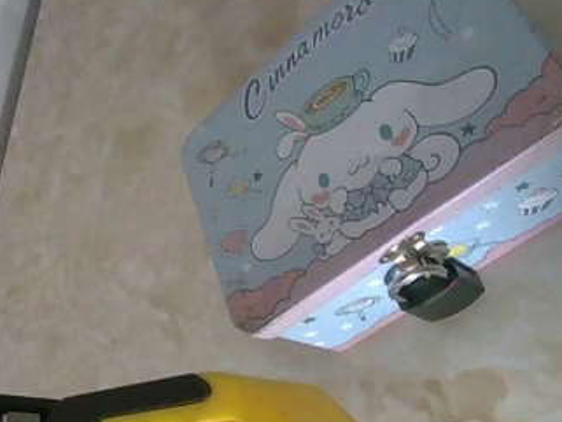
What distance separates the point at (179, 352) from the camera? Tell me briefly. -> It's roughly 17.7 inches from the lens.
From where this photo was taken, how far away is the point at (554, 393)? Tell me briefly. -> The point at (554, 393) sits about 11.9 inches away.
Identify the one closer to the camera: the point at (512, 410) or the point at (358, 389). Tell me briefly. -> It's the point at (512, 410).
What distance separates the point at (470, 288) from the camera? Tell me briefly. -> That's 12.9 inches.
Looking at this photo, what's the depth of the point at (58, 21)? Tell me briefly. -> I'd estimate 27.2 inches.
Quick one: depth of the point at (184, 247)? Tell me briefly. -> 18.8 inches or so.
